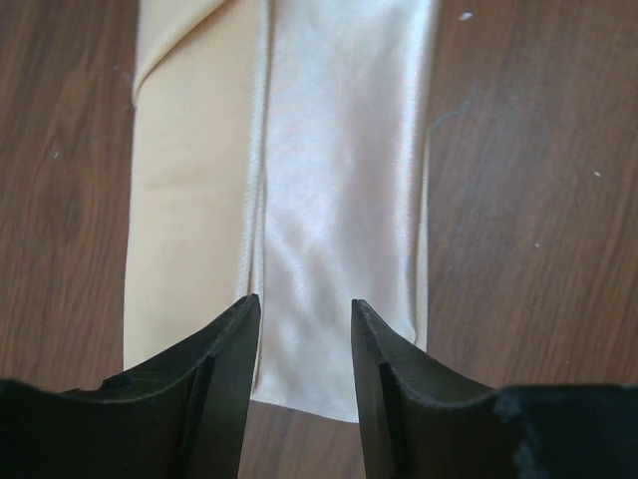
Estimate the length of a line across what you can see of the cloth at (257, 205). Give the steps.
Physical size ≈ 17.7 cm
Opposite edges: (132, 202), (426, 211)
Size in pixels = √((426 - 132)² + (211 - 202)²) = 294 px
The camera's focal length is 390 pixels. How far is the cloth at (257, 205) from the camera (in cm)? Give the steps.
Distance = focal length × physical size / size in pixels = 390 × 17.7 / 294 = 23.5 cm
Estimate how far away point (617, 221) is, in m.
0.21
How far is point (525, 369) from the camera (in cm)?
21.8
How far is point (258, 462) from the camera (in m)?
0.24
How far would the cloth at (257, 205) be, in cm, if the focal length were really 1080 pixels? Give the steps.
Distance = focal length × physical size / size in pixels = 1080 × 17.7 / 294 = 65.0 cm
